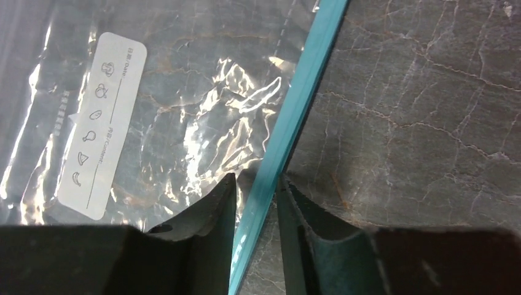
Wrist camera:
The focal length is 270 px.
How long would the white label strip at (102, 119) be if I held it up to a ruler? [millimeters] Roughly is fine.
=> 126 millimetres
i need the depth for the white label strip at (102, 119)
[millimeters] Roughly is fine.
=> 180 millimetres
